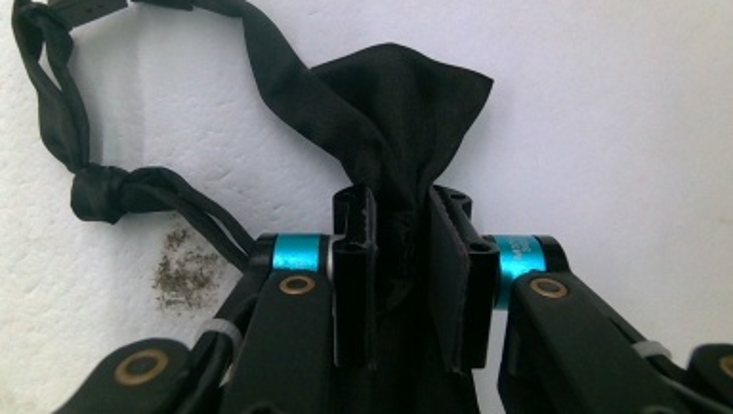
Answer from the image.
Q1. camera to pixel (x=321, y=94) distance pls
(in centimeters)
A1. 9.3 centimeters.

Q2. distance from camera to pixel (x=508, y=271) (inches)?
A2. 3.0 inches.

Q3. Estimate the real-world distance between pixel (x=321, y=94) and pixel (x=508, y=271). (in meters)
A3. 0.054 meters.

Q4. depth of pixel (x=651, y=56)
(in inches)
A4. 4.5 inches.

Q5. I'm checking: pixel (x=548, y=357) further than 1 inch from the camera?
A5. Yep.

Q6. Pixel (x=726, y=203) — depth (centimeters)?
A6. 11.5 centimeters.

